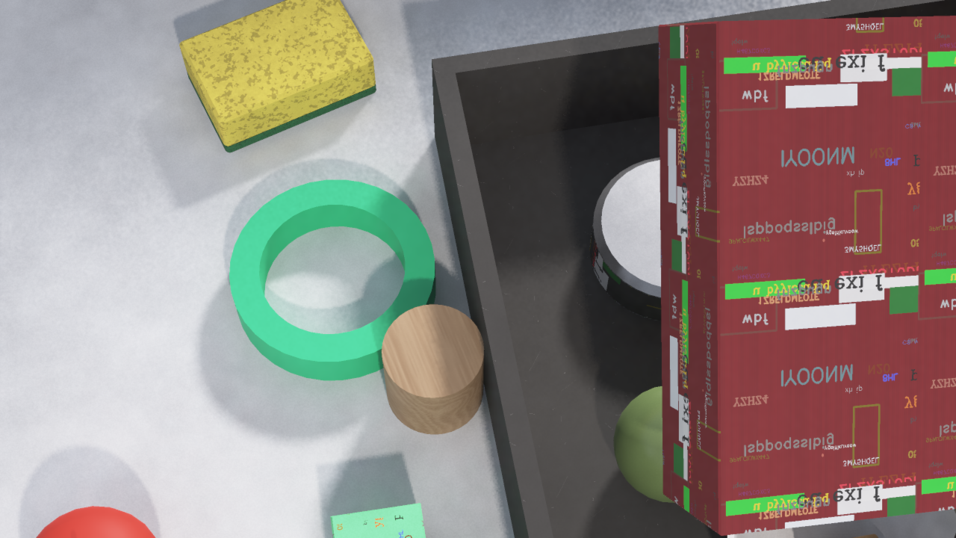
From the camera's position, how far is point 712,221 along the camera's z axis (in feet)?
1.942

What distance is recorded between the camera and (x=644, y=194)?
805mm

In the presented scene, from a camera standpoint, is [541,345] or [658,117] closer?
[541,345]

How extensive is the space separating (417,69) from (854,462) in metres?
0.381

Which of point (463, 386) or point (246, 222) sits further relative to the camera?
point (246, 222)

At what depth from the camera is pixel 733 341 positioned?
59.6cm

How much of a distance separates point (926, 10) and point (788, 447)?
1.060ft

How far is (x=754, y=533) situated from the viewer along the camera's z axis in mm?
745

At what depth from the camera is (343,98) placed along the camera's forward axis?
2.847 feet

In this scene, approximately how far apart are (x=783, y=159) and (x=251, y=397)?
32.8 cm

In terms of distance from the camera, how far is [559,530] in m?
0.758

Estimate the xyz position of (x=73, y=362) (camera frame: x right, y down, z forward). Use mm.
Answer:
(-211, 48, 802)

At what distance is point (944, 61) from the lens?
60.4cm

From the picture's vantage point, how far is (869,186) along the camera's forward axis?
1.976 feet

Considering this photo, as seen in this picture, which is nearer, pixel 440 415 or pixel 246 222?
pixel 440 415

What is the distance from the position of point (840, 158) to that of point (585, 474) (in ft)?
0.797

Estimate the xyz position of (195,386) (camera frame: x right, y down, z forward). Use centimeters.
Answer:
(-14.6, 6.1, 79.6)
